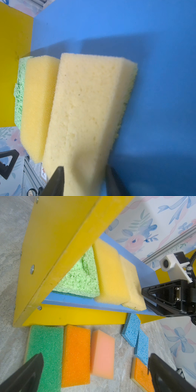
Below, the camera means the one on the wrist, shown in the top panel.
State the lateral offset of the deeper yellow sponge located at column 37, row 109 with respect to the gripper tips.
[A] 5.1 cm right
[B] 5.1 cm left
[B] 5.1 cm left

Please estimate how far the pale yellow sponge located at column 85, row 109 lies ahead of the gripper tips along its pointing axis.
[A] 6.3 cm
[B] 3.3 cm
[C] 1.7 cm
[C] 1.7 cm

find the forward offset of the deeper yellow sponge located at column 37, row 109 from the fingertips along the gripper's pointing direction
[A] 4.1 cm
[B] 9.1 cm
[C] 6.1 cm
[C] 6.1 cm

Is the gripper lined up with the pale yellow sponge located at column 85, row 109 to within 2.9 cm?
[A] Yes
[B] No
[B] No

